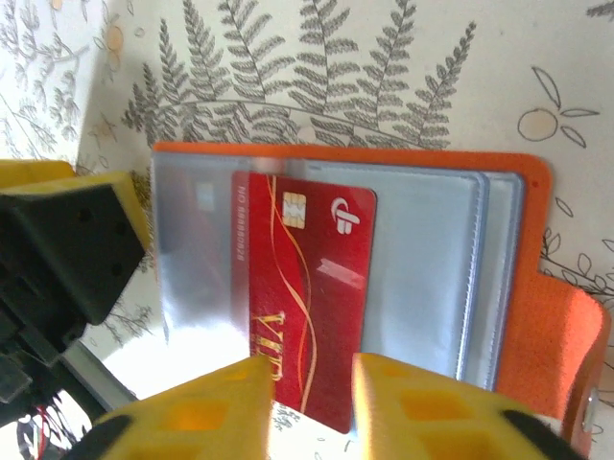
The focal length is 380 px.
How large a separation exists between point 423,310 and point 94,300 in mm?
126

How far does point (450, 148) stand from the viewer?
104 millimetres

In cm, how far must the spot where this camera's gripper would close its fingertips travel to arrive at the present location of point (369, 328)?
3.7

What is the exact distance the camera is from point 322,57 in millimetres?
120

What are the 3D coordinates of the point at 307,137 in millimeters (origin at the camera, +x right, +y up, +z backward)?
(-1, 32, -128)

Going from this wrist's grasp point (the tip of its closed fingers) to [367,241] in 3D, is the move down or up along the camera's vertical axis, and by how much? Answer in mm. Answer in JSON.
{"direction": "up", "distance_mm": 32}

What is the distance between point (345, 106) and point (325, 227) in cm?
3.9

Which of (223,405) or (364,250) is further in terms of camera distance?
(364,250)

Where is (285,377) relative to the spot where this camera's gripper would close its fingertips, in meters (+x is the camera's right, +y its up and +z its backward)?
(-0.011, -0.024, -0.057)

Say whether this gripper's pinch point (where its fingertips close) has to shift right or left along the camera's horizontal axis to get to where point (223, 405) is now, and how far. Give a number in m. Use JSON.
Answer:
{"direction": "left", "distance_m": 0.017}

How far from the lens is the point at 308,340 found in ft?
0.458

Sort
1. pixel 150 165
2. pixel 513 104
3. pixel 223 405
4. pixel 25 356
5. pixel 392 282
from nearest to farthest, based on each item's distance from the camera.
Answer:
pixel 223 405
pixel 513 104
pixel 392 282
pixel 25 356
pixel 150 165

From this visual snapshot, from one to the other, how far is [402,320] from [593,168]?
0.065m

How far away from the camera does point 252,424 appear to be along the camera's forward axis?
0.219ft

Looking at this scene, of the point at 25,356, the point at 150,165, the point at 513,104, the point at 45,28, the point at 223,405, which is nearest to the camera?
the point at 223,405

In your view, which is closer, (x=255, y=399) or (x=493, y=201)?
(x=255, y=399)

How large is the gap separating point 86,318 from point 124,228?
40 mm

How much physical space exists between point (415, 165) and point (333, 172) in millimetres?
27

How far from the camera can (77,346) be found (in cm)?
26.1

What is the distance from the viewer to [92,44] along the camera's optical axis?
18.4cm

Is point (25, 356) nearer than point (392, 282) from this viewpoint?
No

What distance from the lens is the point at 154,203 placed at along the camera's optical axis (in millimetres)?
176

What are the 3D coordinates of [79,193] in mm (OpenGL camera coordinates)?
(-86, 14, -138)

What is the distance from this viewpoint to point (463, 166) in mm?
102

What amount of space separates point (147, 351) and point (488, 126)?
0.666ft

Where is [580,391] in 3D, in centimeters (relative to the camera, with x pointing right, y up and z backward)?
(7.0, -4.2, -9.6)

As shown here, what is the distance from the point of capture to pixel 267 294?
0.146m
